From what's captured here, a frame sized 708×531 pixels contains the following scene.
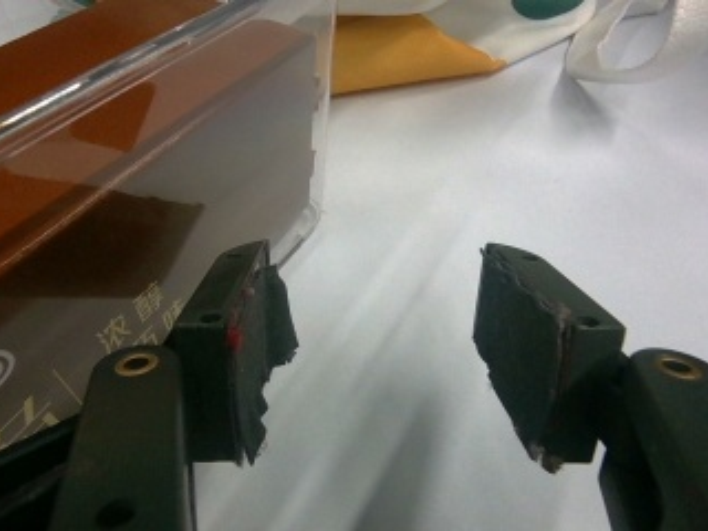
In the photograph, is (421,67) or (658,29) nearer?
(421,67)

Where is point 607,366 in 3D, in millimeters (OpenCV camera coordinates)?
(37, 15, 71)

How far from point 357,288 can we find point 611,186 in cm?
10.7

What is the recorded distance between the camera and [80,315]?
76 millimetres

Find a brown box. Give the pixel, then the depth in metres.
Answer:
(29, 189), 0.064 metres

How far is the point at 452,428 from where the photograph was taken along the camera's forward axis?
116 mm

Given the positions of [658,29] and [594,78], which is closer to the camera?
[594,78]

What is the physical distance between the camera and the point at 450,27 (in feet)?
0.662

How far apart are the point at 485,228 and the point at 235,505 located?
4.34 inches

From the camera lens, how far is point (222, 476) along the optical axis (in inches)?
4.06

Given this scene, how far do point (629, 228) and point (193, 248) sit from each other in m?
0.144

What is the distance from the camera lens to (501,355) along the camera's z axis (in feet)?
0.292

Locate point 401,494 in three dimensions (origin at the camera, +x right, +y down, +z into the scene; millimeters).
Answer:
(10, 50, 105)

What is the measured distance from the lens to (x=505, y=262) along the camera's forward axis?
89 millimetres

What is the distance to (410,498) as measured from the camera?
0.344 feet

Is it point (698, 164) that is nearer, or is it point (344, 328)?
point (344, 328)

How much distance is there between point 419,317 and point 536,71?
15.4 cm

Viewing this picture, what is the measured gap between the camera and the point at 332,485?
0.105m
